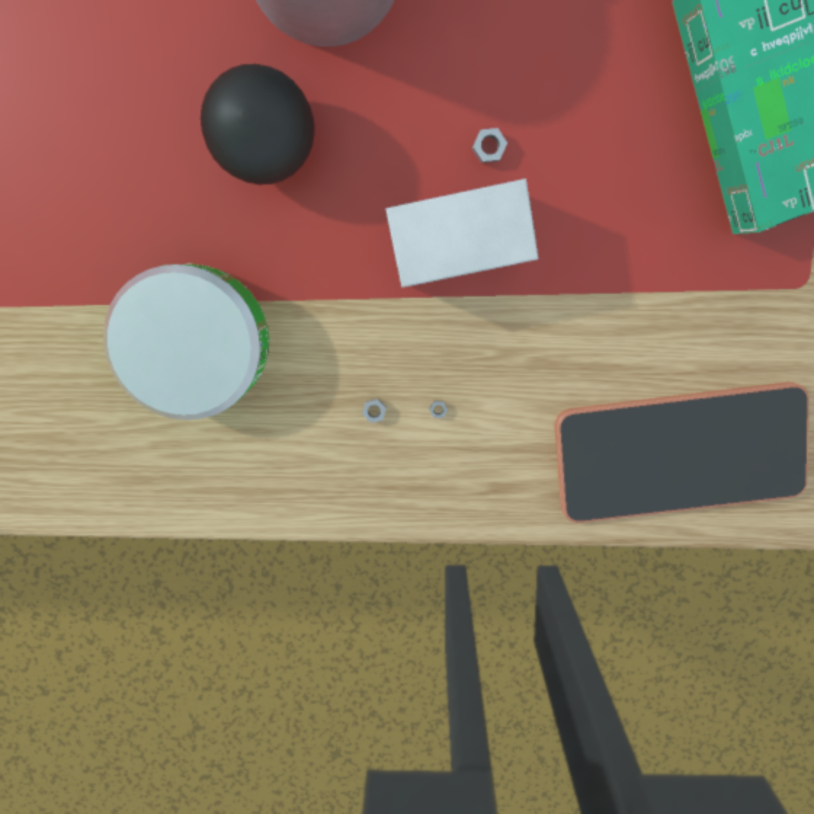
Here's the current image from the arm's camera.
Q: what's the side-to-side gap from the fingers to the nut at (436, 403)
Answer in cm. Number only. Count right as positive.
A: -0.8
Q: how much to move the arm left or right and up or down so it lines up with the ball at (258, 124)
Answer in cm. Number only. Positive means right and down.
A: [-9.5, -12.8]
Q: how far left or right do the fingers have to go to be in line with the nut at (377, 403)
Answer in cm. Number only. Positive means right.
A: -4.4
